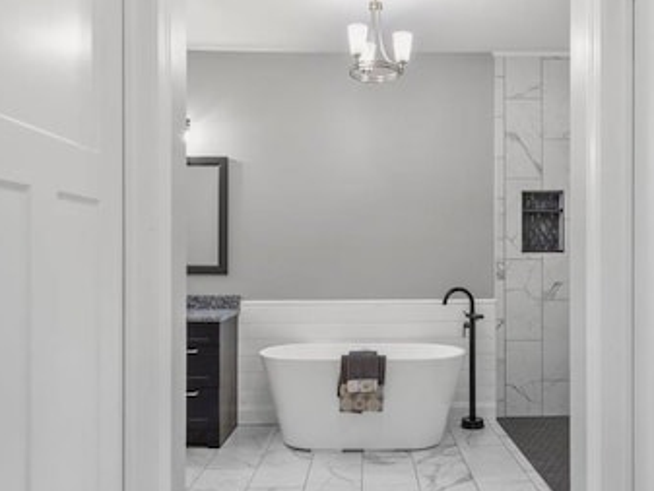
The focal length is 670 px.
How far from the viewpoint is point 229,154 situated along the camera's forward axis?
4799mm

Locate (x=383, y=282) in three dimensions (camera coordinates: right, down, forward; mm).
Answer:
(408, 262, 4752)

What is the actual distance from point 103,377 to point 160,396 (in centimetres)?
18

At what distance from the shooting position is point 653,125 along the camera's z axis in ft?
5.33

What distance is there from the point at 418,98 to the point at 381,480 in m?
2.65

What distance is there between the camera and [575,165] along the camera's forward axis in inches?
76.5

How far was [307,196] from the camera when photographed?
4.78 metres

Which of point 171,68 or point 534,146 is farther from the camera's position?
point 534,146

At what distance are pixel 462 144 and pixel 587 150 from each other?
2963 millimetres

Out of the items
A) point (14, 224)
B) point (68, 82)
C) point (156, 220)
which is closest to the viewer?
point (14, 224)

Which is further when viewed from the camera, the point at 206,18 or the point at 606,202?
the point at 206,18

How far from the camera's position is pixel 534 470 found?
11.3ft

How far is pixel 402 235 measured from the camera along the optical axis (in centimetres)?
476

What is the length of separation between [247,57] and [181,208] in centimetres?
307

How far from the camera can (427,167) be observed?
4747mm

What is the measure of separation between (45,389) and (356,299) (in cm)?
345

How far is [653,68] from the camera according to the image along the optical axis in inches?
64.0

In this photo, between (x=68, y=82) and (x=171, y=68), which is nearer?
(x=68, y=82)

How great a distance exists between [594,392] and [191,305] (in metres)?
3.41

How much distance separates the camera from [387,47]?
442cm

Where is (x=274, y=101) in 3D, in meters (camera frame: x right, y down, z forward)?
(-0.35, -1.00, 4.80)

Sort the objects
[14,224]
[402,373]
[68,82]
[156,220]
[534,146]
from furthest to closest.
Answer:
[534,146] > [402,373] > [156,220] > [68,82] > [14,224]

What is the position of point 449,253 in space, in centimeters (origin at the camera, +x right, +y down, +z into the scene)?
(88, 6, 474)
